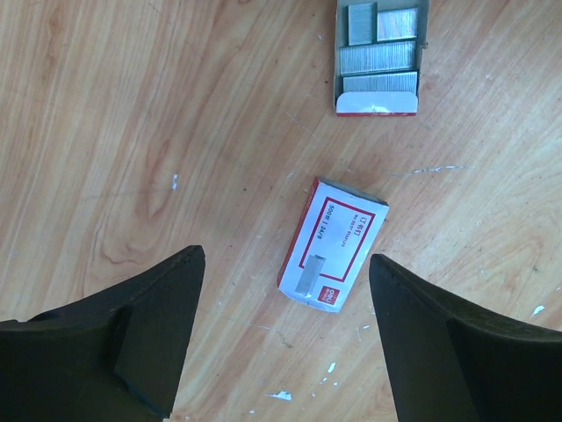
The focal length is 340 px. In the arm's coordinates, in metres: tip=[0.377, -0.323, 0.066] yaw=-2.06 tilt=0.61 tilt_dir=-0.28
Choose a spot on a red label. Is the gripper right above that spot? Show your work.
Red label: at (346, 232)
Spot straight below the gripper: (295, 230)
Offset right in the image ≈ 0.026 m
Offset up in the image ≈ 0.002 m
Image right, in the arm's axes = (cos(yaw), sin(yaw)) = (cos(-2.06), sin(-2.06)) = (-0.470, -0.883)
Image up, in the arm's axes = (-sin(yaw), cos(yaw)) = (0.883, -0.470)
Move = offset right × image right + offset up × image up = 0.026 × (-0.470, -0.883) + 0.002 × (0.883, -0.470) = (-0.010, -0.024) m
Goal = tip + move = (0.377, -0.323) + (-0.010, -0.024) = (0.367, -0.347) m
Length of the move = √((-0.010)² + (-0.024)²) = 0.026 m
Lined up (within 0.02 m)? 0.026 ≥ 0.02, so no
